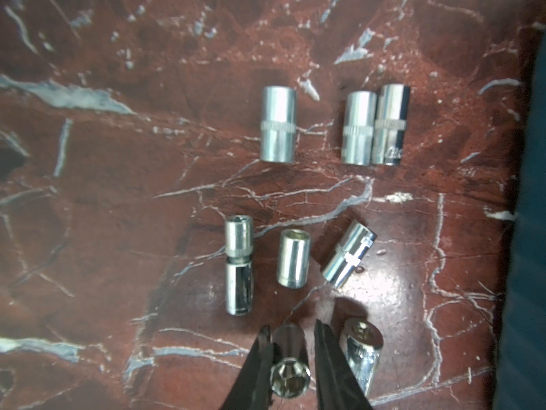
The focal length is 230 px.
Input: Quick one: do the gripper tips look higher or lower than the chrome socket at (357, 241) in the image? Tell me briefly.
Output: The gripper tips are lower in the image.
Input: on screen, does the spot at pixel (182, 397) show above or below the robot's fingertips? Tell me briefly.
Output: In the image, the spot at pixel (182, 397) is below the robot's fingertips.
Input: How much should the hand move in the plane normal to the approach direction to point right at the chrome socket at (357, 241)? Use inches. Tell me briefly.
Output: You'd move 1.0 inches right and 1.4 inches up.
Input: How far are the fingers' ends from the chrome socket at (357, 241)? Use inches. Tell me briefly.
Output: Around 1.8 inches to the chrome socket at (357, 241).
